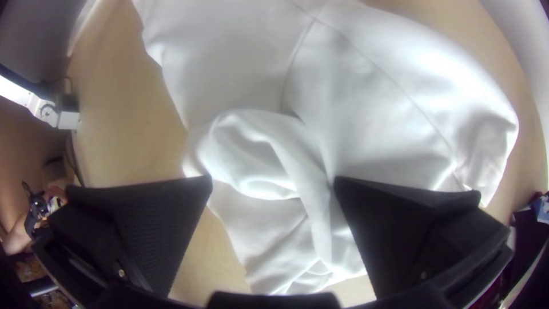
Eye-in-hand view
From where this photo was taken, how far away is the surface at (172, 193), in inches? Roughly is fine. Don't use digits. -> three inches
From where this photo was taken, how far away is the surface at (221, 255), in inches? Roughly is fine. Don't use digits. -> seven inches
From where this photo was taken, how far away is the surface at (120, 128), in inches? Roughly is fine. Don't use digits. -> nine inches
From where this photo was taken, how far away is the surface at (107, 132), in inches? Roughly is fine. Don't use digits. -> nine inches
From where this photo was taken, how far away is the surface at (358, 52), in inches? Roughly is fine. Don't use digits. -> five inches
